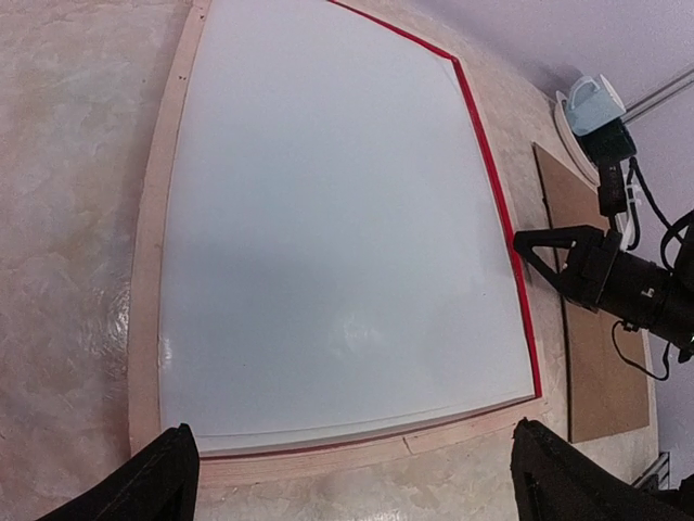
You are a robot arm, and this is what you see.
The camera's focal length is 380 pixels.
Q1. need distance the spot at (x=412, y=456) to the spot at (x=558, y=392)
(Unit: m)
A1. 0.209m.

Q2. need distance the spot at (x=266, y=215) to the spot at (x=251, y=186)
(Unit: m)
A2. 0.023m.

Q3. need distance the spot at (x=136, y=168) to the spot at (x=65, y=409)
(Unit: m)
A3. 0.146m.

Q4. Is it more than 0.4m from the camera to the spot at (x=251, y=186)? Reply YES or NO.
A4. NO.

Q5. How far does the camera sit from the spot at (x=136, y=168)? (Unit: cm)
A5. 20.7cm.

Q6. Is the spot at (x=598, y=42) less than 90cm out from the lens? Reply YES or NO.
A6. YES.

